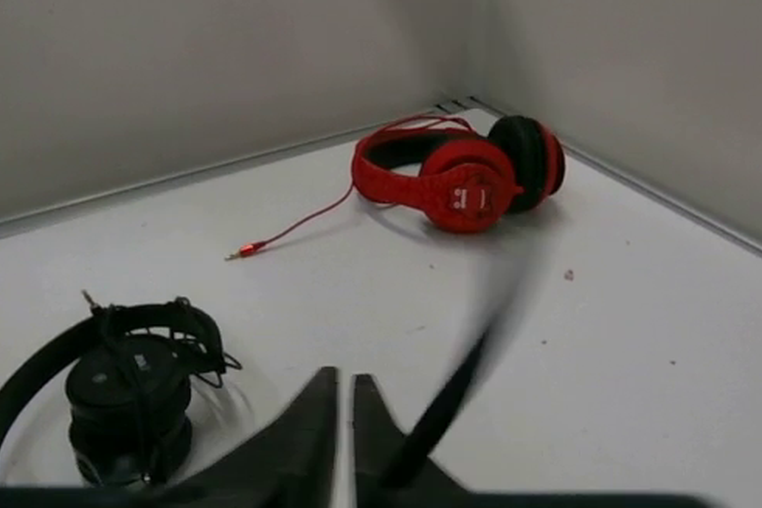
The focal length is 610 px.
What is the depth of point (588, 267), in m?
0.53
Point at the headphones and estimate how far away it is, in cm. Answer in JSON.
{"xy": [129, 376], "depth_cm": 34.1}
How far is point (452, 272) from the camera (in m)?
0.53
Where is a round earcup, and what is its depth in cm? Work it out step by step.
Location: (481, 198)
Edge pixels: (431, 220), (500, 151)
Apparent size = sqrt((500 - 431)^2 + (220 - 151)^2) = 98 px
Physical size ≈ 8.3 cm
Depth = focal length * physical size / apparent size = 610 * 8.3 / 98 = 51.7 cm
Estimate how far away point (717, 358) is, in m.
0.45
